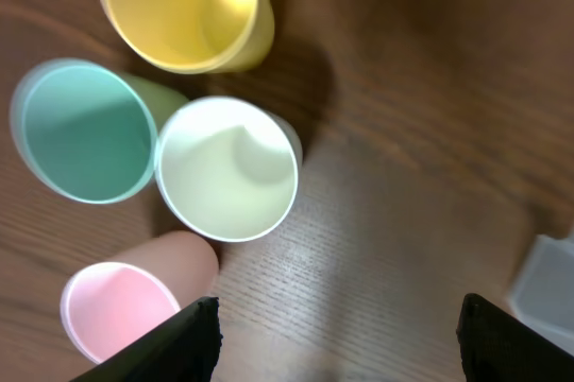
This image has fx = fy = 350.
**Question:** In which direction and by how much should the end effector translate sideways to align with the yellow cup?
**Answer:** left: 0.094 m

**Question:** wrist camera vertical offset from the gripper's centerline to the yellow cup
**Answer:** up: 0.064 m

**Question:** With 0.38 m more along my pointing direction, would I still be short of the yellow cup?
**Answer:** no

